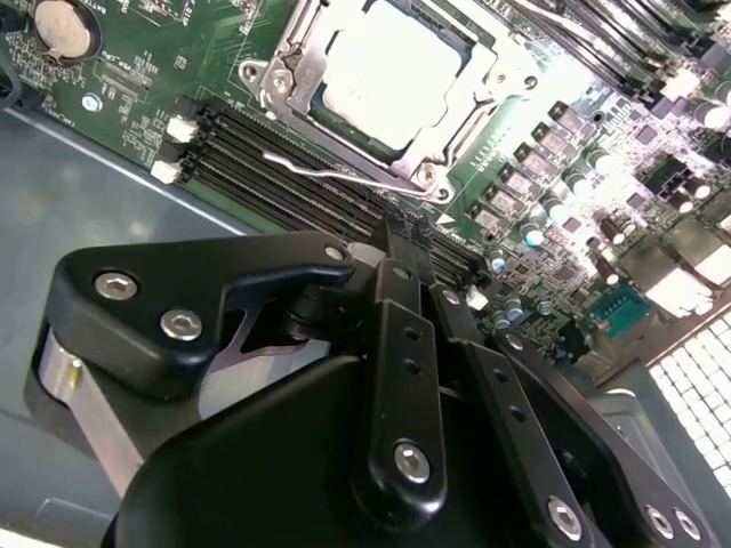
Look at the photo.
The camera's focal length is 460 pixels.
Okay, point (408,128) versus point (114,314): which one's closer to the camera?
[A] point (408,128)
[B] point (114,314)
B

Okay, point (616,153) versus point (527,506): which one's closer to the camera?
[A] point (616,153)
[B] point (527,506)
B

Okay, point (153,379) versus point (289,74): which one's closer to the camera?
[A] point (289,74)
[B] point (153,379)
B

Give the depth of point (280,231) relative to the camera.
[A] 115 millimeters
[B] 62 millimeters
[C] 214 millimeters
C

